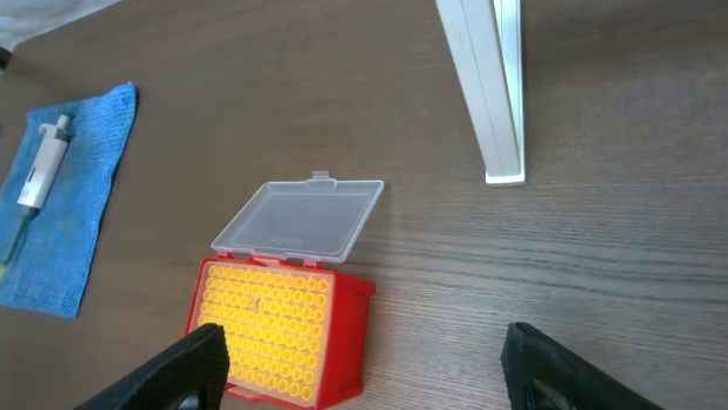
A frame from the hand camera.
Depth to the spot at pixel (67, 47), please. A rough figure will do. 68 cm
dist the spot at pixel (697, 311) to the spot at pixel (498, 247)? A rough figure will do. 11 cm
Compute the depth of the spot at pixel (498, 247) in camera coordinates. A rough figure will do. 26 cm
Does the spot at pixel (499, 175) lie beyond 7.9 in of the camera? Yes
